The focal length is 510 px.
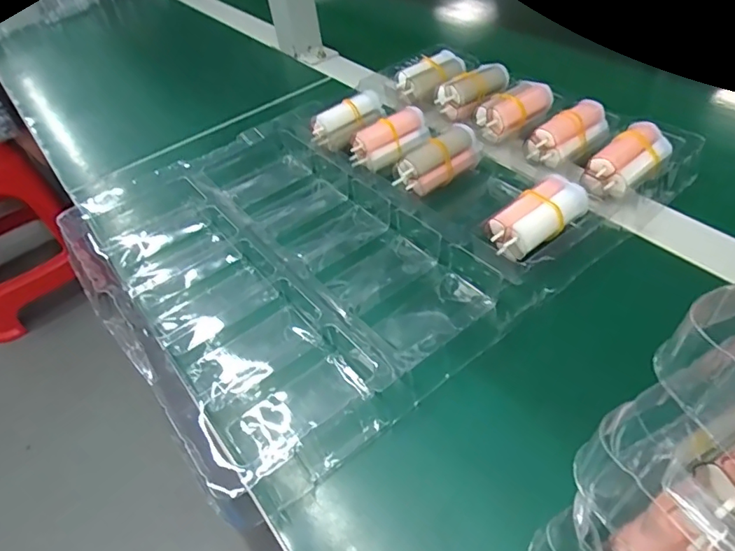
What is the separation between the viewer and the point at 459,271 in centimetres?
34.3

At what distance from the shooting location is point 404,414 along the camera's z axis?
0.28 metres

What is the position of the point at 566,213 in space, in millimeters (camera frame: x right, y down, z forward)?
(130, -40, 334)

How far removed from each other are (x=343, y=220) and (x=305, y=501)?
8.20 inches

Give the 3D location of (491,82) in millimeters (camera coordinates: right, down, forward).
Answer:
(110, -172, 456)

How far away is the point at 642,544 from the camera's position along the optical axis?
0.625 ft

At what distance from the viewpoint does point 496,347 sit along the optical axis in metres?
0.30

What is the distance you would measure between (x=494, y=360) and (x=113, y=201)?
0.966ft

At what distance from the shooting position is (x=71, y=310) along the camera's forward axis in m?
0.99

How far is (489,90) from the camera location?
0.46 m

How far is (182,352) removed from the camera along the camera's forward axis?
313 millimetres

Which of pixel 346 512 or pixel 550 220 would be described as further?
pixel 550 220

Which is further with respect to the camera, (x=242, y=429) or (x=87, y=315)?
(x=87, y=315)

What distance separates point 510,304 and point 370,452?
0.412ft

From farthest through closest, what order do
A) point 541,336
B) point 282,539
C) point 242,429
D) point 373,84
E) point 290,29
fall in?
1. point 290,29
2. point 373,84
3. point 541,336
4. point 242,429
5. point 282,539

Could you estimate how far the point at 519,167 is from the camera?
410mm

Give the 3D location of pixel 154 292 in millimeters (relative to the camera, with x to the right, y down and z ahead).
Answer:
(-142, 11, 341)

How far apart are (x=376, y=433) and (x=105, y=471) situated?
2.840ft

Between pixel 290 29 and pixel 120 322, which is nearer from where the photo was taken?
pixel 120 322

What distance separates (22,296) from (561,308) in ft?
3.07

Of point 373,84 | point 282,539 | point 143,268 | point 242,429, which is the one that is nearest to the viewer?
point 282,539

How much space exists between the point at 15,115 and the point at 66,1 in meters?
0.36

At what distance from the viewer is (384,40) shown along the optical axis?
116.9 centimetres
